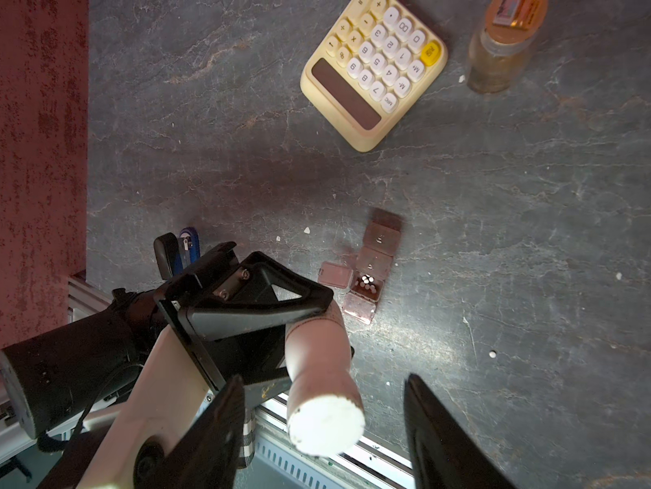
Q1. Is the yellow calculator at (374, 68) at a shallower depth than the amber bottle at (501, 46)?
A1. No

Q2. Is the containers at (375, 254) at a shallower depth than the surface at (83, 200)?
A2. Yes

Q3. Is the surface at (423, 465) at a shallower depth than the surface at (173, 433)?
A3. Yes

